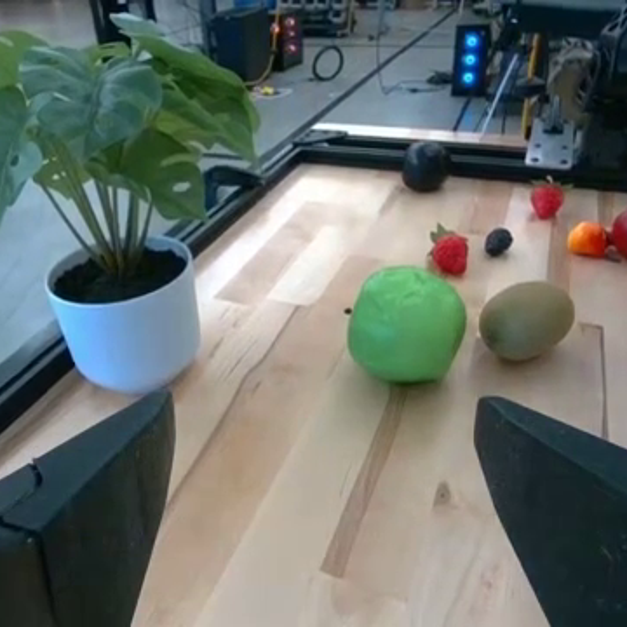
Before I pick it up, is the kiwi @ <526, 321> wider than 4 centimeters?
yes

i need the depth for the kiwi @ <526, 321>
About 37.6 centimeters from the camera.

